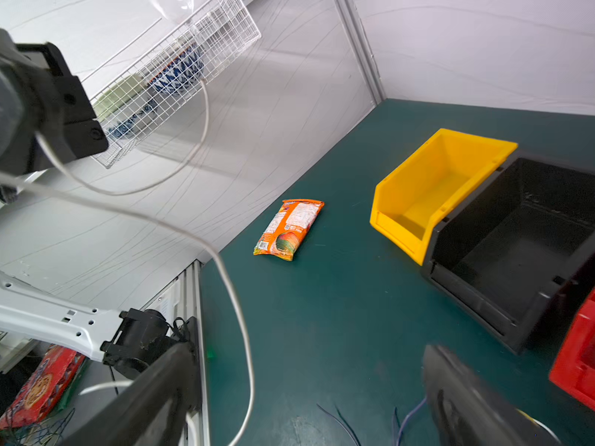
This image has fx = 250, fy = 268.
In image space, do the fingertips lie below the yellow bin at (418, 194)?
yes
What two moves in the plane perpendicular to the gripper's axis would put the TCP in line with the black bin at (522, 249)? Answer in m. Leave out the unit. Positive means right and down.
0.271, 0.087
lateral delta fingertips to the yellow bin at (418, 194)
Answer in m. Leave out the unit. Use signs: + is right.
0.191
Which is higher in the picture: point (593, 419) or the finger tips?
the finger tips
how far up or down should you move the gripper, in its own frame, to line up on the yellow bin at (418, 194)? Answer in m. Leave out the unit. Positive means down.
0.071
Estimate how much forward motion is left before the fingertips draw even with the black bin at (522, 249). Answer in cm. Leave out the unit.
20.4
